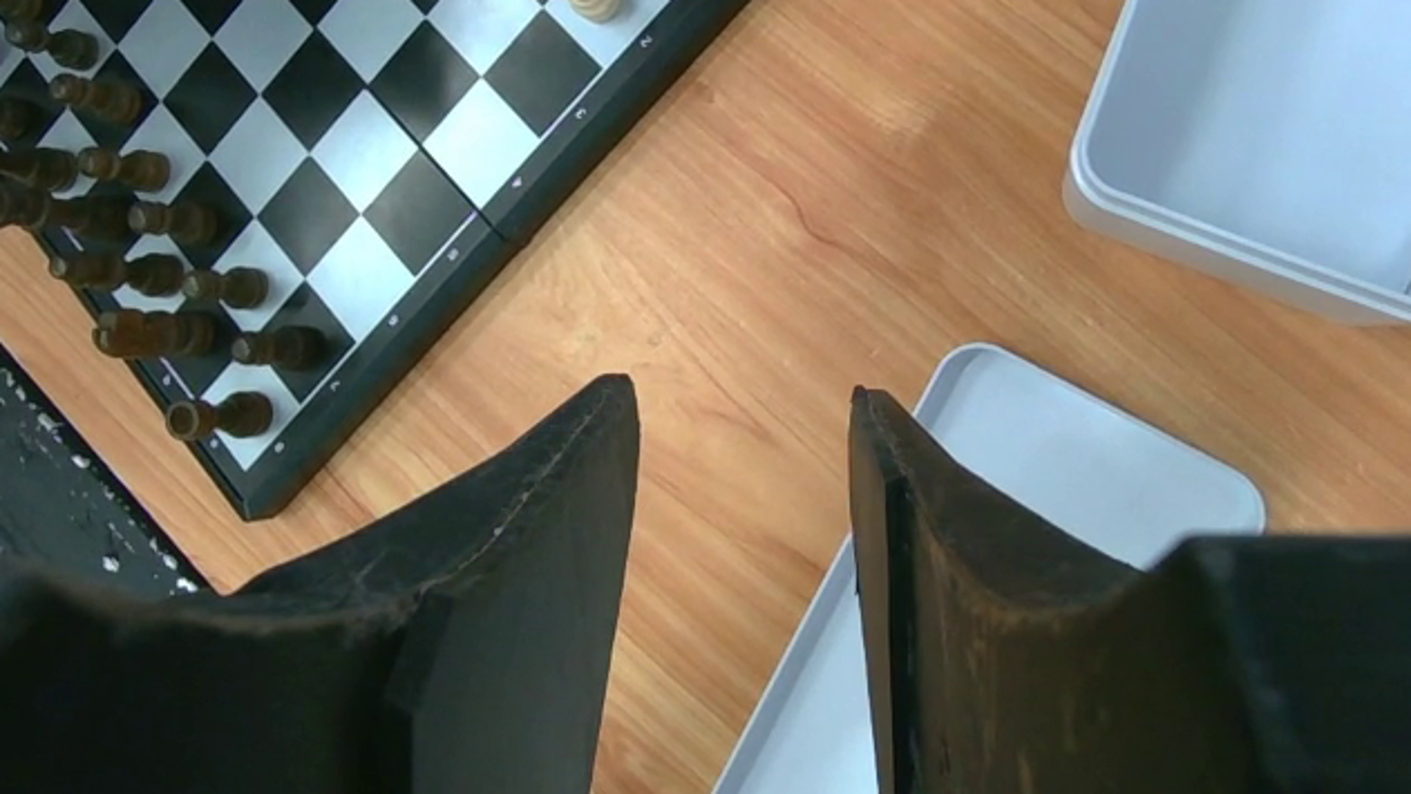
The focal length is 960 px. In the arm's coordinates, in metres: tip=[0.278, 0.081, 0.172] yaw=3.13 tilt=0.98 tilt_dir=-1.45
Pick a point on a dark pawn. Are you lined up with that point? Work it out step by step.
Dark pawn: pixel (238, 417)
Spot straight below the gripper: (867, 385)
Error right in the image ≈ -0.215 m
Error up in the image ≈ -0.009 m
Image right, in the arm's axes = (cos(yaw), sin(yaw)) = (cos(3.13), sin(3.13)) = (-1.000, 0.012)
Image up, in the arm's axes = (-sin(yaw), cos(yaw)) = (-0.012, -1.000)
Move = error right · image right + error up · image up = -0.215 · (-1.000, 0.012) + (-0.009) · (-0.012, -1.000) = (0.215, 0.006) m
Goal = tip + move = (0.278, 0.081) + (0.215, 0.006) = (0.493, 0.087) m
Length of the move = √(0.215² + 0.006²) = 0.215 m
Lined up (within 0.02 m)? 0.215 ≥ 0.02, so no
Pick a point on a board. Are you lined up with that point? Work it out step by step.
Board: pixel (387, 97)
Spot straight below the gripper: (867, 385)
Error right in the image ≈ -0.164 m
Error up in the image ≈ 0.101 m
Image right, in the arm's axes = (cos(yaw), sin(yaw)) = (cos(3.13), sin(3.13)) = (-1.000, 0.012)
Image up, in the arm's axes = (-sin(yaw), cos(yaw)) = (-0.012, -1.000)
Move = error right · image right + error up · image up = -0.164 · (-1.000, 0.012) + 0.101 · (-0.012, -1.000) = (0.163, -0.103) m
Goal = tip + move = (0.278, 0.081) + (0.163, -0.103) = (0.441, -0.022) m
Length of the move = √(0.163² + (-0.103)²) = 0.193 m
Lined up (within 0.02 m)? 0.193 ≥ 0.02, so no
